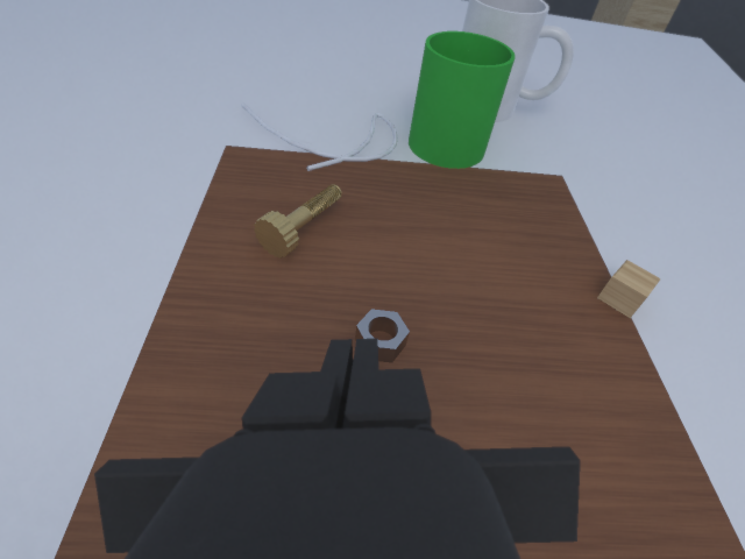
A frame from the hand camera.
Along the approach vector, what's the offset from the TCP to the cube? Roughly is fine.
13 centimetres
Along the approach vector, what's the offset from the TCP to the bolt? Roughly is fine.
13 centimetres
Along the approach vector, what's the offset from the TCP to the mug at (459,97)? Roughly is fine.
22 centimetres
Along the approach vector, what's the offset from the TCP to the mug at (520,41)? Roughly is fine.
28 centimetres
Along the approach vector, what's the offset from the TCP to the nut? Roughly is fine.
10 centimetres
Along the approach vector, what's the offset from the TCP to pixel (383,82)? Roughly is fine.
37 centimetres
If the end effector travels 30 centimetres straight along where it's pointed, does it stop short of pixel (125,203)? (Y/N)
N
